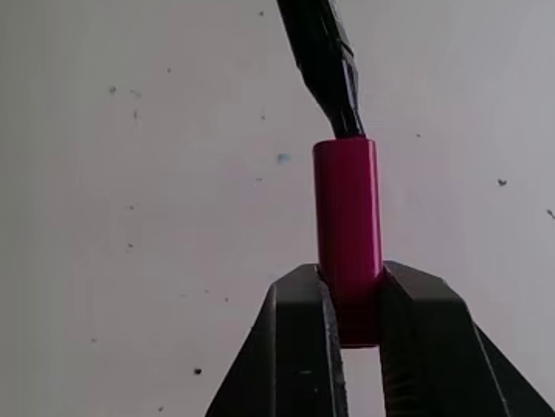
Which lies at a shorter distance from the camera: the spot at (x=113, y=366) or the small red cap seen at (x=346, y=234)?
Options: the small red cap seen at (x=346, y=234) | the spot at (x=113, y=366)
the small red cap seen at (x=346, y=234)
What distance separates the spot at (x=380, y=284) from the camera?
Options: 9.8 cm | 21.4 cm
9.8 cm
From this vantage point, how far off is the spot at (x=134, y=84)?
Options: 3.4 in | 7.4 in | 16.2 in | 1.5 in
7.4 in
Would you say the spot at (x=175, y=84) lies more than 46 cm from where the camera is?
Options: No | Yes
No
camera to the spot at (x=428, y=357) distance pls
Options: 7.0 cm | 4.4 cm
7.0 cm
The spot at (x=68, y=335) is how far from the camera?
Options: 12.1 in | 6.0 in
6.0 in
